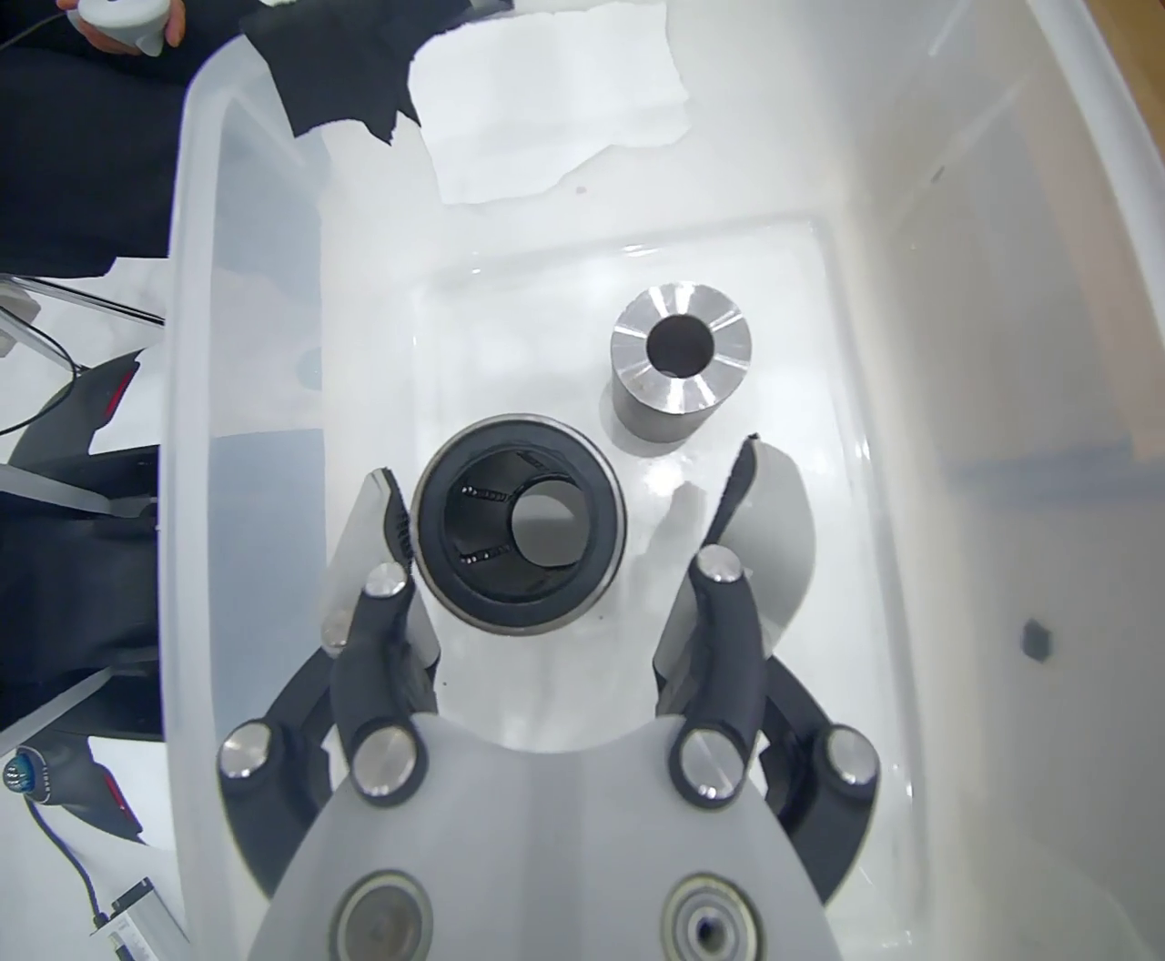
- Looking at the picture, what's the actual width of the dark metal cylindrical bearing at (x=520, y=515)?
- 50 millimetres
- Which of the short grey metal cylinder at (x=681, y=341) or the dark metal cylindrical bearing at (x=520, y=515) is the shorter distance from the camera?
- the short grey metal cylinder
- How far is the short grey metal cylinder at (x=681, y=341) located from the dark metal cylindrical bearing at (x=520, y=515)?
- 85 millimetres
